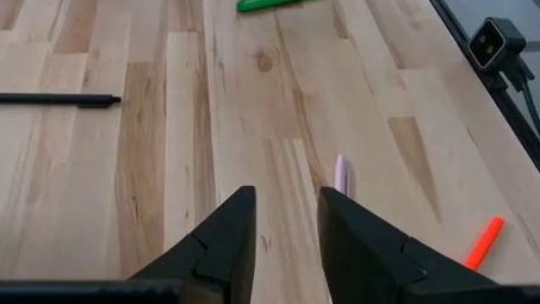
Query: To separate the black pen located at (84, 100) from the green pen located at (250, 4) by inserting the gripper between them, on which side of the black pen located at (84, 100) does it enter in the image, left or right?
Result: Right
Query: If the hand sits mid-frame, which side of it, left or right, has more room to spare because of the black pen located at (84, 100)?
Result: Right
Query: Suppose the image is a map with north at the bottom. Is the green pen located at (250, 4) north of the black pen located at (84, 100)?
Result: No
Query: If a loop walks image rows from top to bottom, which of the black pen located at (84, 100) or the green pen located at (250, 4) does it hit last?
Result: The black pen
